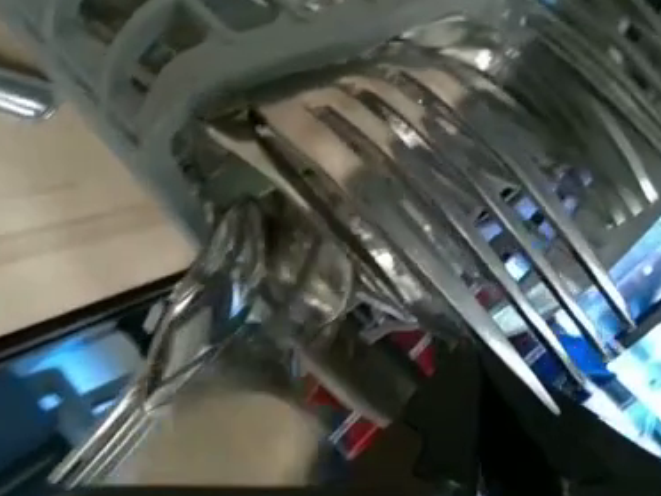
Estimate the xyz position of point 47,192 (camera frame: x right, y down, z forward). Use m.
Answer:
(-0.134, -0.026, 0.296)

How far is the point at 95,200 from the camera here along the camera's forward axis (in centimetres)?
32.7

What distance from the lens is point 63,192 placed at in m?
0.304

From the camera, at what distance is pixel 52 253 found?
0.337 m

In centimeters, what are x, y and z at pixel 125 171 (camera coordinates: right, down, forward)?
(-10.8, -4.0, 32.7)

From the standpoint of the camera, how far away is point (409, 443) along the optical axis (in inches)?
2.62

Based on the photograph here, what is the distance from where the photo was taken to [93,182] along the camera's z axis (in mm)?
314

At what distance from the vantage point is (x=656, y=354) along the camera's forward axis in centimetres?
276.9

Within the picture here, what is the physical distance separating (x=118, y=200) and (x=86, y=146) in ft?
0.176

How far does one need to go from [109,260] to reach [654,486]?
372 mm

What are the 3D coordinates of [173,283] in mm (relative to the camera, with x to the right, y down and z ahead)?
(-123, 29, 477)

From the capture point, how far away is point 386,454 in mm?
64

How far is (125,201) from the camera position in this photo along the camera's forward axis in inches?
13.64

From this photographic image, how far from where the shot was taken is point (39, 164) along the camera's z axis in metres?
0.279
